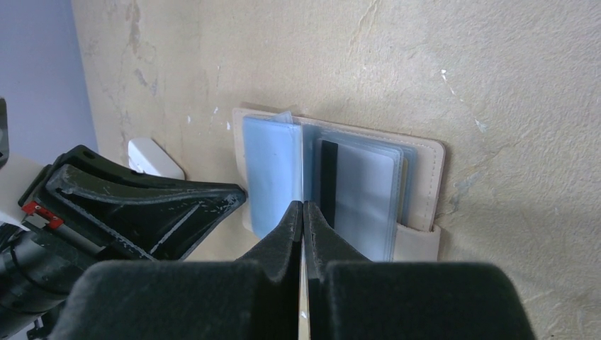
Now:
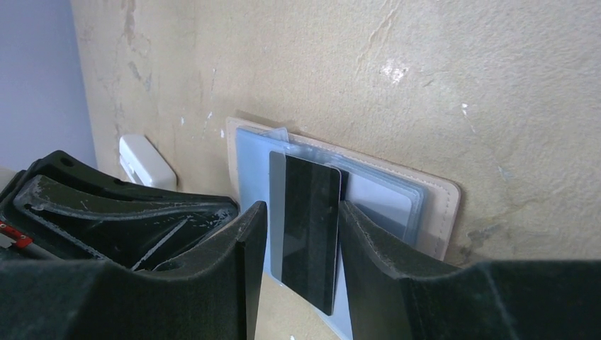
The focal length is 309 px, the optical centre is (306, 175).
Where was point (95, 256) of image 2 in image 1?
[117, 239]
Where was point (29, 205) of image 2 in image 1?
[59, 188]
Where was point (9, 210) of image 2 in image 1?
[43, 194]
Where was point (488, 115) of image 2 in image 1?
[464, 76]
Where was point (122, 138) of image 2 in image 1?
[130, 142]
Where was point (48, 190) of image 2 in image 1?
[75, 176]
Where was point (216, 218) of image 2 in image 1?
[226, 203]
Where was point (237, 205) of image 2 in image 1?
[244, 190]
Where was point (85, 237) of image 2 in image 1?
[108, 221]
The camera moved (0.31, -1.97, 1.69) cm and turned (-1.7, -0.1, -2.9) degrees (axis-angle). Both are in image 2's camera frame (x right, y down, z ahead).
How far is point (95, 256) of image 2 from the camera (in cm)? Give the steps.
In image 1: (117, 239)
Lens distortion: small
With the camera's turn undone = (117, 239) rotated by (1.7, 0.1, 2.9) degrees = (116, 220)
Parallax in y = 220 − 256 = -36 px
Pixels from centre = 220 − 175 = 45 px
Depth = (focal length × move down − pixels from centre × move ahead) / parallax = (309 × (-1.97) − 45 × 1.69) / (-36) = (-608.73 − 76.05) / (-36) = -684.78 / (-36) = 19.0 cm
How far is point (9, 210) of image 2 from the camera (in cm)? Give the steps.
In image 1: (43, 194)
Lens distortion: small
With the camera's turn undone = (43, 194) rotated by (1.7, 0.1, 2.9) degrees = (44, 172)
Parallax in y = 172 − 210 = -38 px
Pixels from centre = 172 − 175 = -3 px
Depth = (focal length × move down − pixels from centre × move ahead) / parallax = (309 × (-1.97) − (-3) × 1.69) / (-38) = (-608.73 − (-5.07)) / (-38) = -603.66 / (-38) = 15.9 cm
